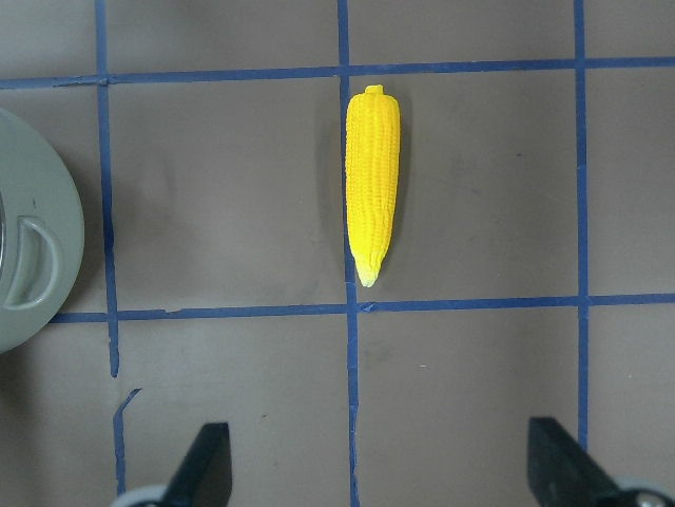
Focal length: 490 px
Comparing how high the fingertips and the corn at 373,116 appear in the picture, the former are lower.
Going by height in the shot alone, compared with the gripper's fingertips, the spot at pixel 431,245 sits higher.
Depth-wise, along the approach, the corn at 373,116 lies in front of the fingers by 0.300 m.
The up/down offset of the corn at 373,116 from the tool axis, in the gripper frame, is 0.153 m up.
